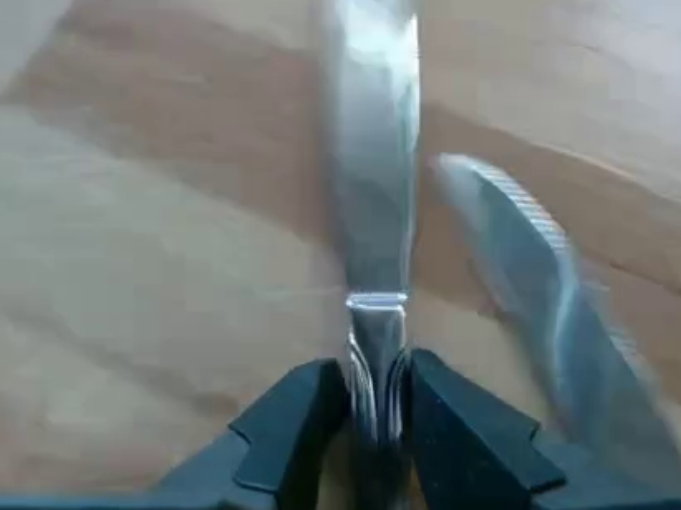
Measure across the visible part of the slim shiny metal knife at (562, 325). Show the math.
True size ~ 1.7 cm
Edges: (524, 346), (599, 306)
Apparent size = sqrt((599 - 524)**2 + (346 - 306)**2) = 85 px
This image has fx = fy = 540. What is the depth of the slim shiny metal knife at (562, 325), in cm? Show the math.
Distance from the camera = focal length * true size / apparent size = 540 * 1.7 / 85 = 10.8 cm
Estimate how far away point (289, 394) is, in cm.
8.5
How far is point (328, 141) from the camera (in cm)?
11.4
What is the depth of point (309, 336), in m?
0.11
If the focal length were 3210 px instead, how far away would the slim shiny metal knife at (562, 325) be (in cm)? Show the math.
Distance from the camera = focal length * true size / apparent size = 3210 * 1.7 / 85 = 64.2 cm
